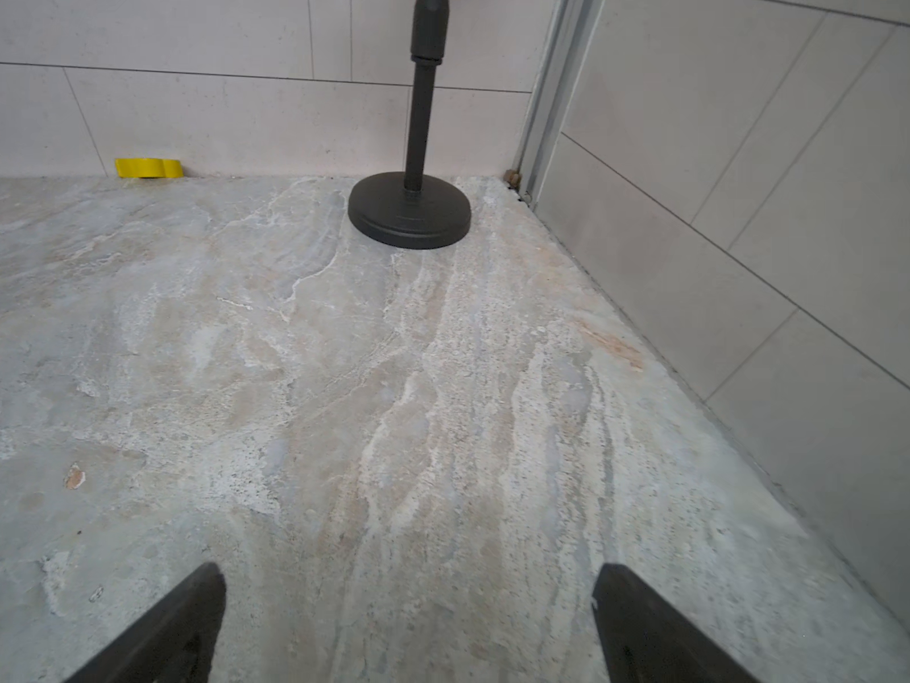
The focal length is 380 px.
<question>Fingertips: closer than 0.2 m to the round black stand seen at (x=410, y=209)? Answer yes or no.</question>
<answer>no</answer>
